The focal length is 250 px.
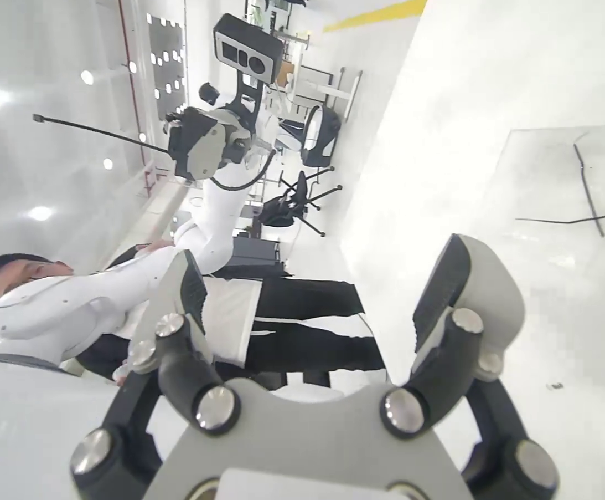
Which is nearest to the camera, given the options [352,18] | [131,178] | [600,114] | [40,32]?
[600,114]

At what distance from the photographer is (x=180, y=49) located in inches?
203.23

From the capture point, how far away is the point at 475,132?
0.876 ft

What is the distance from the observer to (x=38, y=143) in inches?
152.67

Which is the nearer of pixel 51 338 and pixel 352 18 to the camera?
pixel 51 338

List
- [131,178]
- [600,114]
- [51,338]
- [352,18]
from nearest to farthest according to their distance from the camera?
[600,114]
[51,338]
[352,18]
[131,178]

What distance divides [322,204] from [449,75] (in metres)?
2.934

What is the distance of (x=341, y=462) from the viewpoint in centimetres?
5.3

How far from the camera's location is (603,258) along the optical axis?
0.531ft

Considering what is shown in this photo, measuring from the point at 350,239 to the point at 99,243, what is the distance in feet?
19.933

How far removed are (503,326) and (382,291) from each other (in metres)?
0.364

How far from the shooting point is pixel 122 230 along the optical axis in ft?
17.903

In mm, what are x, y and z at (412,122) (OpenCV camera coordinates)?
(181, -209, 381)

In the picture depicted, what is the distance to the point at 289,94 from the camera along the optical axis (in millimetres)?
2506

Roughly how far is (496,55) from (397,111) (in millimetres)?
184

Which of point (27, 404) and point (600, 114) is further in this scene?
point (27, 404)

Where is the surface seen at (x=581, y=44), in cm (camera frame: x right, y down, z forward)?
(22.7, -16.7, 17.8)

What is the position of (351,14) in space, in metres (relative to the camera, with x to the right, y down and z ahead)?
(0.611, -2.934, 2.851)

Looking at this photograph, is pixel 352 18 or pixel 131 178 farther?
pixel 131 178

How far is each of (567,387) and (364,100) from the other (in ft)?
8.649

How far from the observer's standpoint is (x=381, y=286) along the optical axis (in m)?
0.429

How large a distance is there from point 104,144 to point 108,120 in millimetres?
528

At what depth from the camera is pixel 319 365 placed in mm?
899
